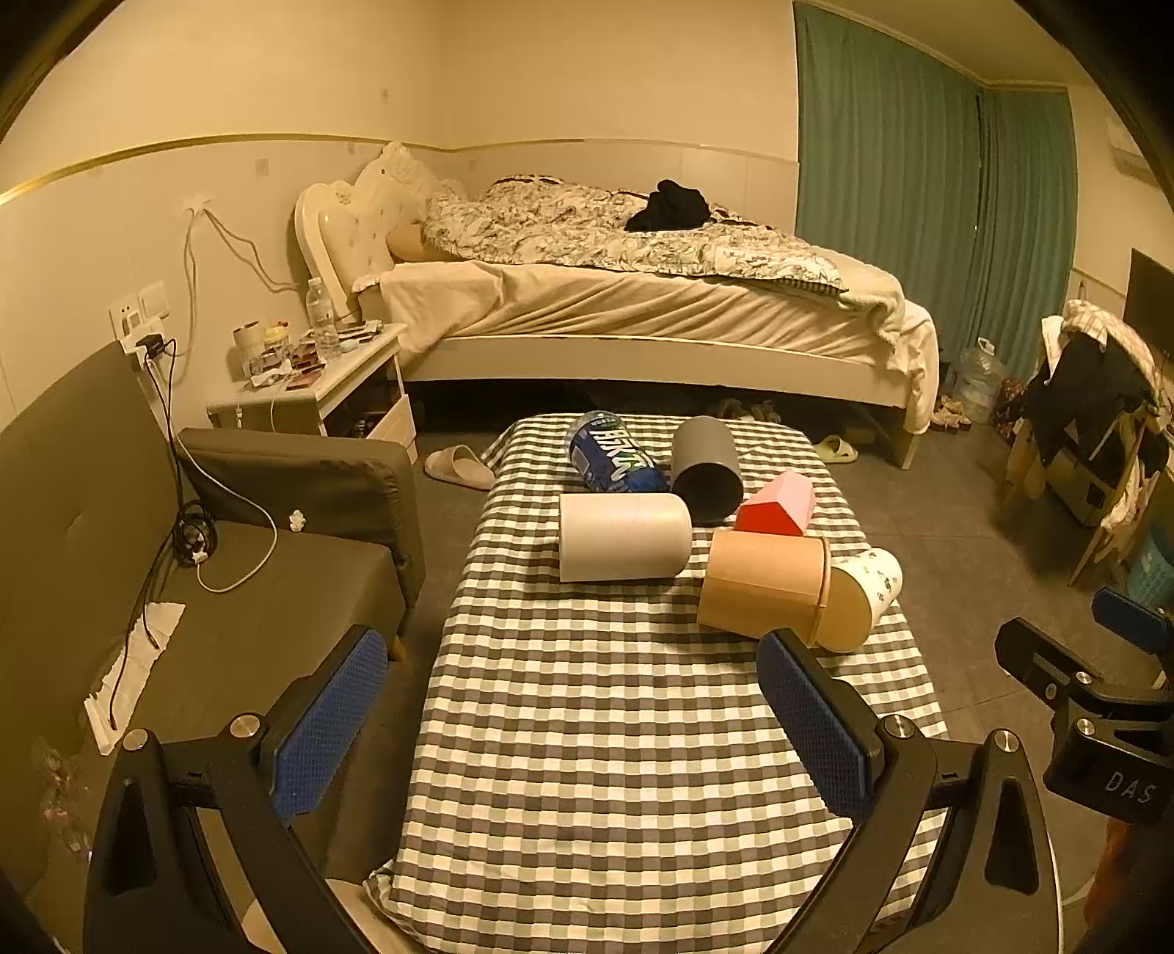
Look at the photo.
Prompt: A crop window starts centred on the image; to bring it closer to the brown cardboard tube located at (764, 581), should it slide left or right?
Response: Right.

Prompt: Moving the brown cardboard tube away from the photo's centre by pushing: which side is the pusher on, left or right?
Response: Left.

